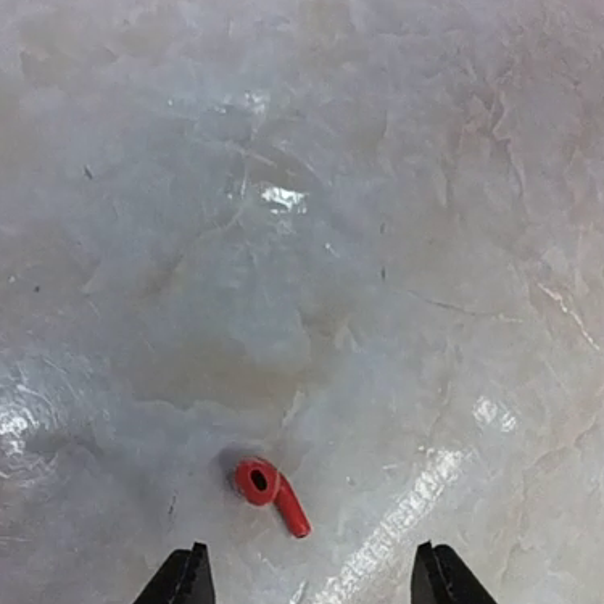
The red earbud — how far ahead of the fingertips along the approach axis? 6.2 cm
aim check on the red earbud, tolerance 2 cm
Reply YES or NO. NO
